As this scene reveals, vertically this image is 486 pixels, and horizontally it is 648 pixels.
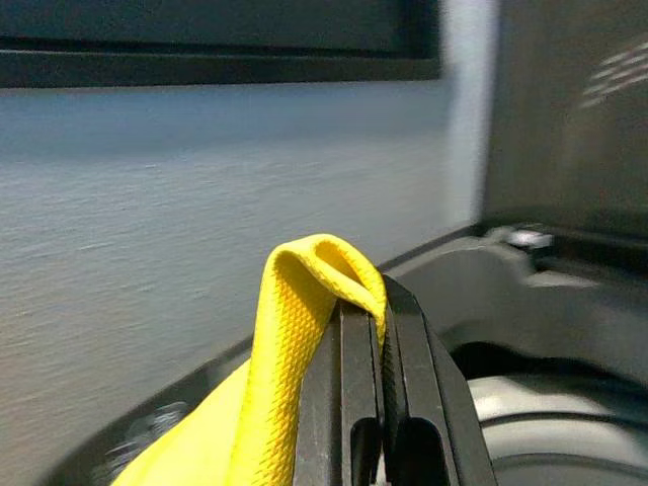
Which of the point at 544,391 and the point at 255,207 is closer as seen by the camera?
the point at 544,391

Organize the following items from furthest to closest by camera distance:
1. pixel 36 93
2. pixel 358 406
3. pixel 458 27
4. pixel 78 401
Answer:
pixel 458 27, pixel 78 401, pixel 36 93, pixel 358 406

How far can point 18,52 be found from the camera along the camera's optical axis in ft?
0.92

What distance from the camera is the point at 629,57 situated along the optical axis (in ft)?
0.92

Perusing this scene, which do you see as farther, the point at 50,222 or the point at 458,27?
the point at 458,27

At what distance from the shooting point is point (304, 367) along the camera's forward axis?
0.08 meters

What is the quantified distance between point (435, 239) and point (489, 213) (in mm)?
59

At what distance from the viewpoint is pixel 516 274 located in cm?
33.6

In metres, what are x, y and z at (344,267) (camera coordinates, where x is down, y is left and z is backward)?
(0.006, -0.005, -0.088)

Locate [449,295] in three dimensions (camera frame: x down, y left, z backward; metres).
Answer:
(0.047, -0.108, -0.352)

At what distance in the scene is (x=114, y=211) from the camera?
1.138 ft

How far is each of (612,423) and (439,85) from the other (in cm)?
41.6

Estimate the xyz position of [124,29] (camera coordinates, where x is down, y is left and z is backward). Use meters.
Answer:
(-0.172, 0.162, -0.331)

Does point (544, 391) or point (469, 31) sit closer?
point (544, 391)

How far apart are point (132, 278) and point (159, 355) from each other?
0.276ft

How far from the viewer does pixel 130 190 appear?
350mm

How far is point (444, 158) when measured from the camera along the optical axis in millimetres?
579

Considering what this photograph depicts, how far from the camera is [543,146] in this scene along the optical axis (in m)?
0.33

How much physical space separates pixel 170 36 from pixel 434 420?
38.2 centimetres

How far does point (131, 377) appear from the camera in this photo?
0.39 meters

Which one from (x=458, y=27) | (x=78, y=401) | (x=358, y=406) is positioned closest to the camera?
(x=358, y=406)

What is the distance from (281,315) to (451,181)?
558 millimetres

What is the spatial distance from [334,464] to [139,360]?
0.38 m
